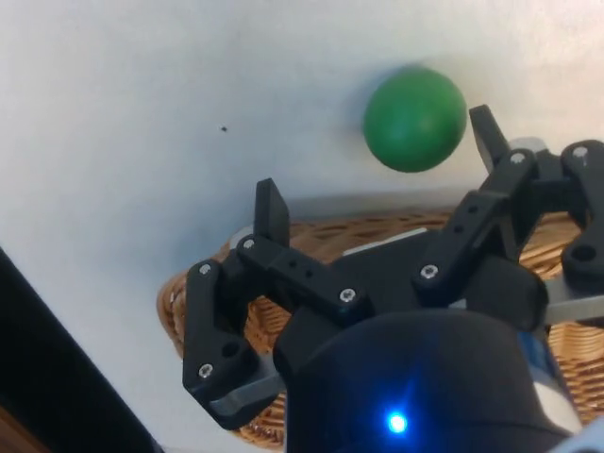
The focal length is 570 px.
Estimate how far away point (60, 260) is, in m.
0.38
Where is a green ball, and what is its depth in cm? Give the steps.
Position in the image: (413, 126)
Endpoints: (378, 157), (452, 83)
Span in pixels = sqrt((452 - 378)^2 + (157 - 83)^2) = 105 px
True span ≈ 4.3 cm
Depth = focal length * true span / span in pixels = 570 * 4.3 / 105 = 23.3 cm
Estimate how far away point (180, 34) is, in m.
0.25
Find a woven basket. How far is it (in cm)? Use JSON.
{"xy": [578, 344], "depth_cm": 37.4}
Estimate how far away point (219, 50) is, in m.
0.25
